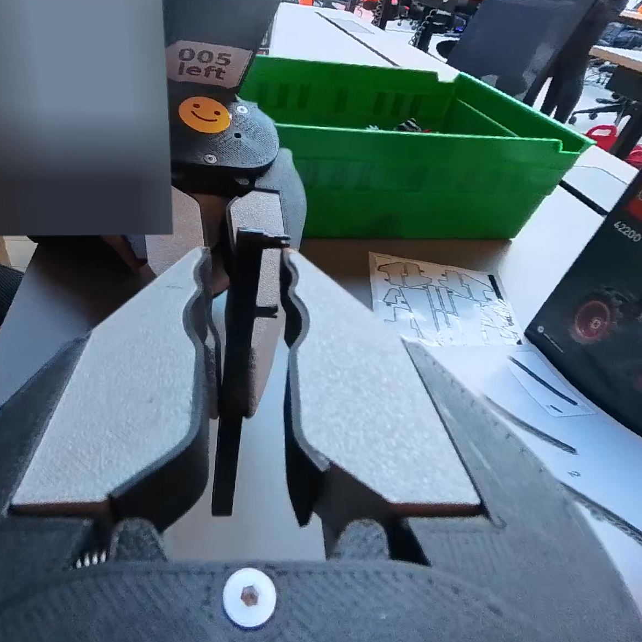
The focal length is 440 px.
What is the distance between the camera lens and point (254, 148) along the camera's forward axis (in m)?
0.205

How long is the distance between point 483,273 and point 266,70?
0.992ft

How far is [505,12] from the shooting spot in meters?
1.526

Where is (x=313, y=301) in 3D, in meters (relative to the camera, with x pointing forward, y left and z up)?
(0.109, 0.004, 0.005)

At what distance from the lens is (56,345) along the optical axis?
244 millimetres

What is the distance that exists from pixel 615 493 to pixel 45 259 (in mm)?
365

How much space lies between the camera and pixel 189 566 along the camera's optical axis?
0.053 metres

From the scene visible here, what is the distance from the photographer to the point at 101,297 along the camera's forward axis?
282 millimetres

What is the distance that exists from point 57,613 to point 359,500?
42 mm

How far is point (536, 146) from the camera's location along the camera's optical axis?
38.0 cm

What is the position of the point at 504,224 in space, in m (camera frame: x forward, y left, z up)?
(0.445, -0.163, 0.094)

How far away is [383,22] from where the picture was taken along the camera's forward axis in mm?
4318

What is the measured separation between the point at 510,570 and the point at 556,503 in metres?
0.015

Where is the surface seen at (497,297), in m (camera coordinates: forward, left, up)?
(0.386, -0.135, 0.022)

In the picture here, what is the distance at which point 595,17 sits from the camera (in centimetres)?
169.7

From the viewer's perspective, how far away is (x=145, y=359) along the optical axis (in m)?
0.085
